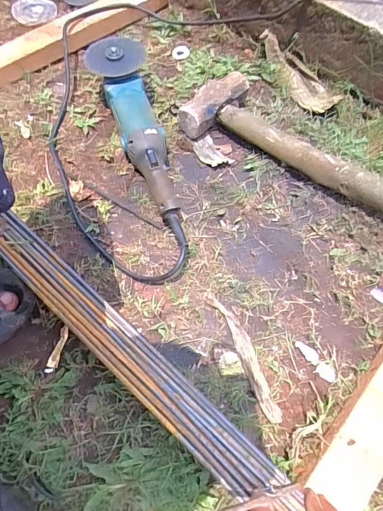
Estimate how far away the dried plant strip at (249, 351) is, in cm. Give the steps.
Opposite edges: (211, 294), (277, 424)
Actual span: about 17.7 cm
Apparent span = sqrt((277 - 211)^2 + (424 - 294)^2) = 146 px
Focal length: about 360 px
Depth = focal length * actual span / apparent span = 360 * 17.7 / 146 = 43.6 cm
